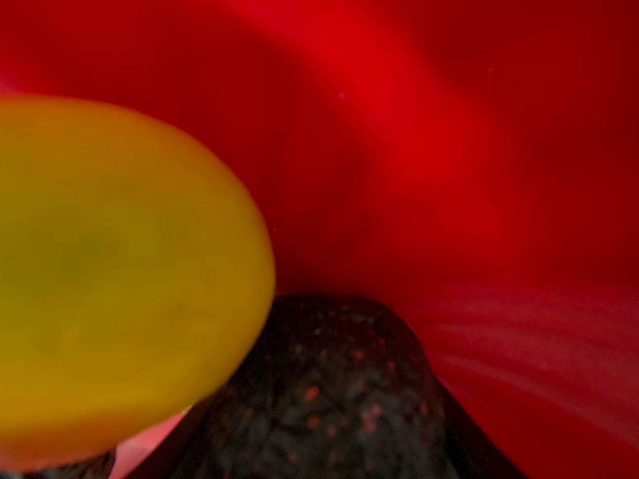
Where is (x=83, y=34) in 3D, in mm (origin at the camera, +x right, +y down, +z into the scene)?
(-44, -36, 49)

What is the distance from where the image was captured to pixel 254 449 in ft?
0.18

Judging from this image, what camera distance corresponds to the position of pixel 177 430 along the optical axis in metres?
0.06

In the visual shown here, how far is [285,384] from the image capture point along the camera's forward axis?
6.0cm

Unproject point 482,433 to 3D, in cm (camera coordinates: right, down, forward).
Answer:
(3.7, 4.1, 6.2)

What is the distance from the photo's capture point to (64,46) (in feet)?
0.16

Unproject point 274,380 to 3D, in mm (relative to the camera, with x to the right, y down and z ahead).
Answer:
(-10, 29, 61)

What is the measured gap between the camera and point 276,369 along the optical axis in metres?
0.06

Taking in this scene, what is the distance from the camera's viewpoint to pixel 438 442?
0.06 meters

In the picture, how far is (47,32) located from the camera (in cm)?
4.9

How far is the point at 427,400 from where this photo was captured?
62 millimetres

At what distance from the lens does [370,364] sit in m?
0.06
